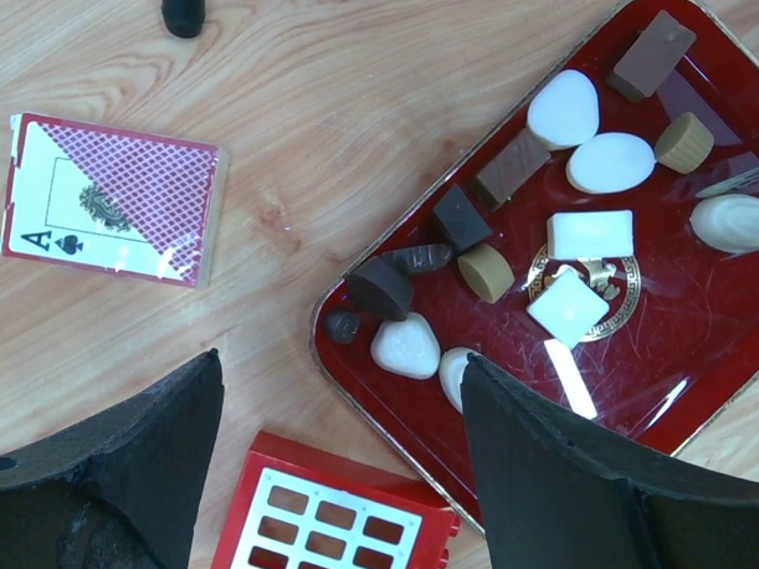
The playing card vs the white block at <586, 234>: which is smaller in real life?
the white block
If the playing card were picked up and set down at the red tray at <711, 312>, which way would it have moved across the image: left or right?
right
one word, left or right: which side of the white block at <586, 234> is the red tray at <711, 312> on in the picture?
right
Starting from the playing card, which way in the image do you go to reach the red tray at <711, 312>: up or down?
down
